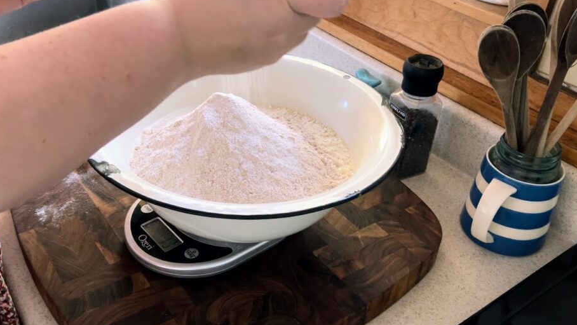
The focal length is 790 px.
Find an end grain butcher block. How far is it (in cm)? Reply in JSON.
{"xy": [241, 295], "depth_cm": 92.2}
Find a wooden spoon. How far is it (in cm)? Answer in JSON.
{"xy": [527, 59], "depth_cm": 90.8}
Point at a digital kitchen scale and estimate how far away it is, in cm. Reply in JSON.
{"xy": [181, 247], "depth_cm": 95.9}
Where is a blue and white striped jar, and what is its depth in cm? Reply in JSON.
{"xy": [508, 210], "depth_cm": 96.9}
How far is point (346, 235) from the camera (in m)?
1.011
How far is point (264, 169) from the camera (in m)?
0.933
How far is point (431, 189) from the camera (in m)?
1.129
